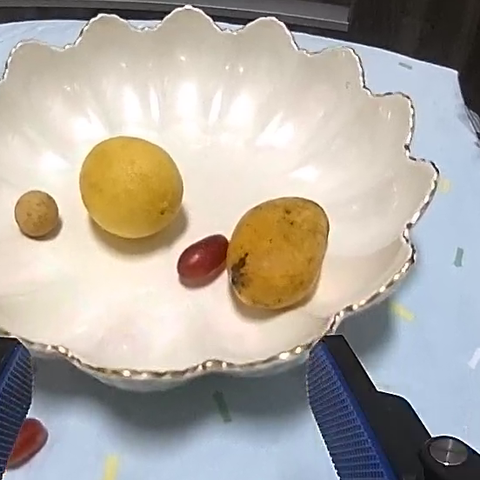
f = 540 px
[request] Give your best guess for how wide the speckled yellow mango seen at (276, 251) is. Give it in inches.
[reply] 1.9
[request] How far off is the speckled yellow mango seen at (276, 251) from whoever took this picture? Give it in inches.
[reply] 9.8
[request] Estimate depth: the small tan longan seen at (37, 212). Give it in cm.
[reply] 29.7
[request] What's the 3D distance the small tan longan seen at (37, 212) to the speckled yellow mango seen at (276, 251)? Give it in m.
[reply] 0.135
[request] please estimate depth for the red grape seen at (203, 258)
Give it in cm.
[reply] 27.5
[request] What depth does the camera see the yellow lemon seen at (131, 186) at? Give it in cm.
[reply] 27.2
